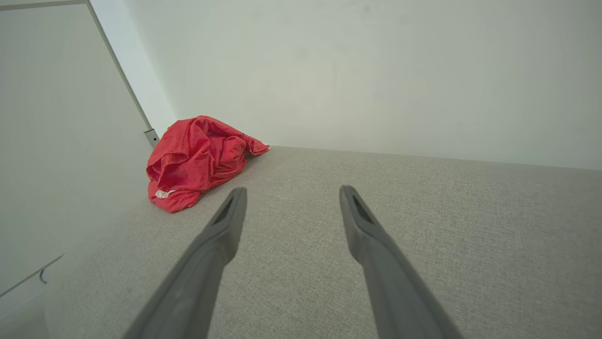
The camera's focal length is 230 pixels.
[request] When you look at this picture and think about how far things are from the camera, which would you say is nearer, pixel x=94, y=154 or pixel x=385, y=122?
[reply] pixel x=385, y=122
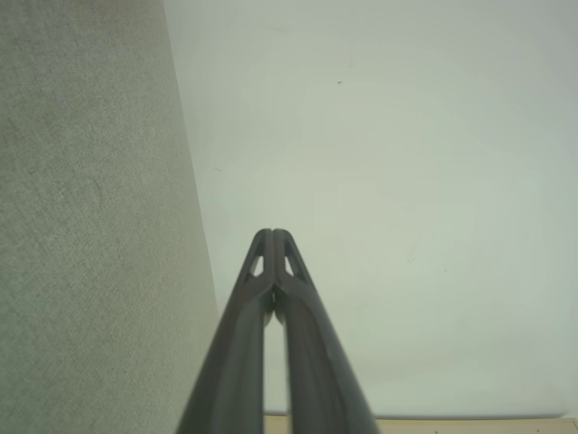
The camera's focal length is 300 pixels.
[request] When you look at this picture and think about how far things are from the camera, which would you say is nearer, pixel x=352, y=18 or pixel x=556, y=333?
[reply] pixel x=352, y=18
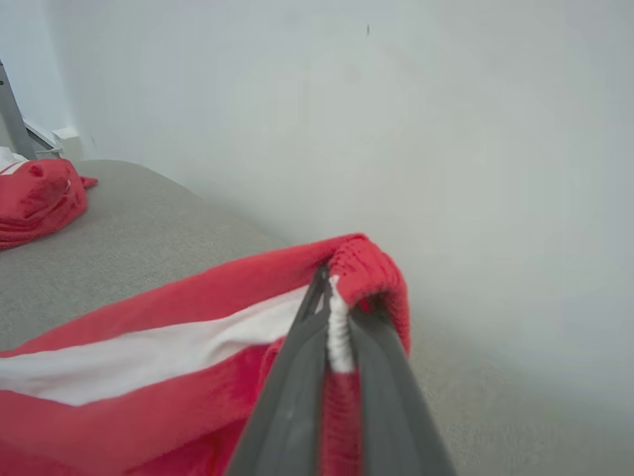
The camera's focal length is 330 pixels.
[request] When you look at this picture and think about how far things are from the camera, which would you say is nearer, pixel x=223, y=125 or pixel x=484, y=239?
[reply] pixel x=484, y=239
